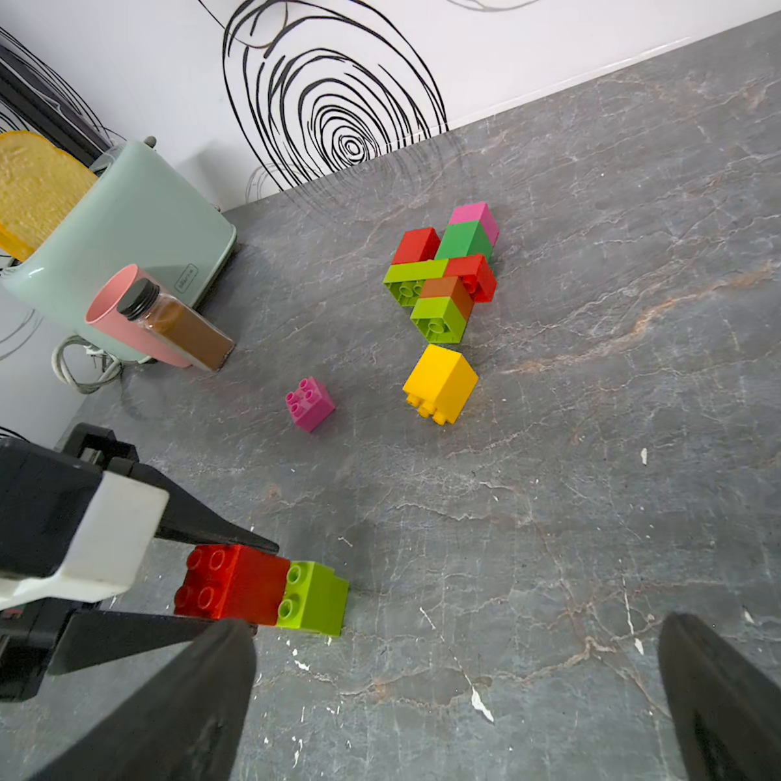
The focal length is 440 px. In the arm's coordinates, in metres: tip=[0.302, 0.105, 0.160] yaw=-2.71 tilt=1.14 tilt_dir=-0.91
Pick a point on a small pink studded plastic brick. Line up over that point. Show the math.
Small pink studded plastic brick: at (309, 402)
Spot straight below the gripper: (598, 686)
Gap right in the picture: about -0.203 m
Gap up in the picture: about 0.193 m
Picture right, in the arm's axes = (cos(yaw), sin(yaw)) = (cos(-2.71), sin(-2.71)) = (-0.908, -0.418)
Picture up, in the arm's axes = (-sin(yaw), cos(yaw)) = (0.418, -0.908)
Move = gap right * picture right + gap up * picture up = -0.203 * (-0.908, -0.418) + 0.193 * (0.418, -0.908) = (0.265, -0.090) m
Target = tip + move = (0.302, 0.105) + (0.265, -0.090) = (0.567, 0.015) m
Distance to move = sqrt(0.265^2 + (-0.090)^2) = 0.280 m
Lined up before the move (within 0.02 m)? 0.280 >= 0.02, so no
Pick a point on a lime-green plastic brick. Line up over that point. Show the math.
Lime-green plastic brick: at (314, 603)
Spot straight below the gripper: (598, 686)
Gap right in the picture: about -0.141 m
Gap up in the picture: about 0.036 m
Picture right, in the arm's axes = (cos(yaw), sin(yaw)) = (cos(-2.71), sin(-2.71)) = (-0.908, -0.418)
Picture up, in the arm's axes = (-sin(yaw), cos(yaw)) = (0.418, -0.908)
Move = gap right * picture right + gap up * picture up = -0.141 * (-0.908, -0.418) + 0.036 * (0.418, -0.908) = (0.143, 0.026) m
Target = tip + move = (0.302, 0.105) + (0.143, 0.026) = (0.445, 0.131) m
Distance to move = sqrt(0.143^2 + 0.026^2) = 0.145 m
Lined up before the move (within 0.02 m)? 0.145 >= 0.02, so no
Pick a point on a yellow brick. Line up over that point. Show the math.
Yellow brick: at (439, 386)
Spot straight below the gripper: (598, 686)
Gap right in the picture: about -0.071 m
Gap up in the picture: about 0.161 m
Picture right, in the arm's axes = (cos(yaw), sin(yaw)) = (cos(-2.71), sin(-2.71)) = (-0.908, -0.418)
Picture up, in the arm's axes = (-sin(yaw), cos(yaw)) = (0.418, -0.908)
Move = gap right * picture right + gap up * picture up = -0.071 * (-0.908, -0.418) + 0.161 * (0.418, -0.908) = (0.132, -0.117) m
Target = tip + move = (0.302, 0.105) + (0.132, -0.117) = (0.434, -0.012) m
Distance to move = sqrt(0.132^2 + (-0.117)^2) = 0.176 m
Lined up before the move (within 0.02 m)? 0.176 >= 0.02, so no
